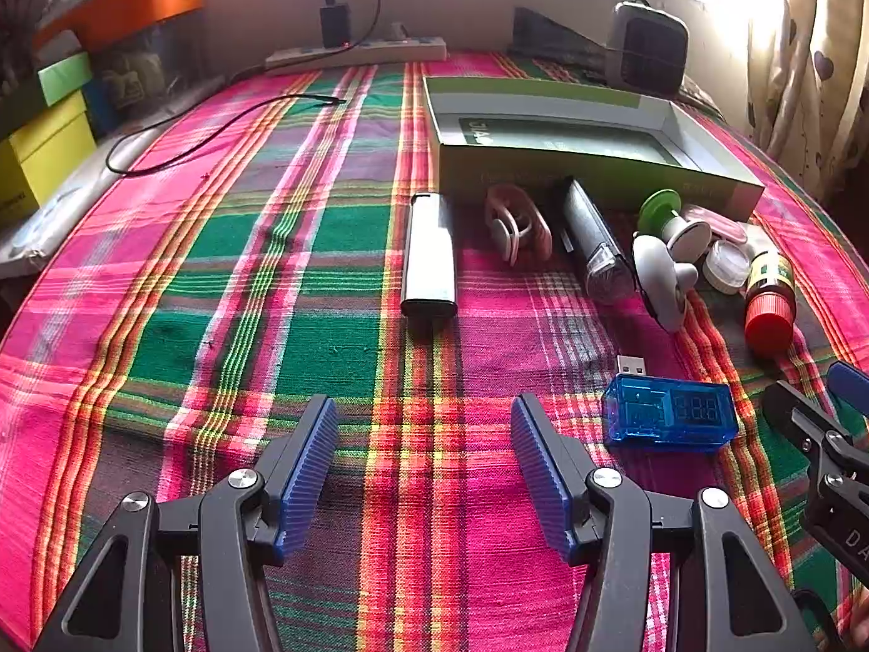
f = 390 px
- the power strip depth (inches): 17.3
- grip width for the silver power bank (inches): 0.8
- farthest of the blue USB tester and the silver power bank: silver power bank
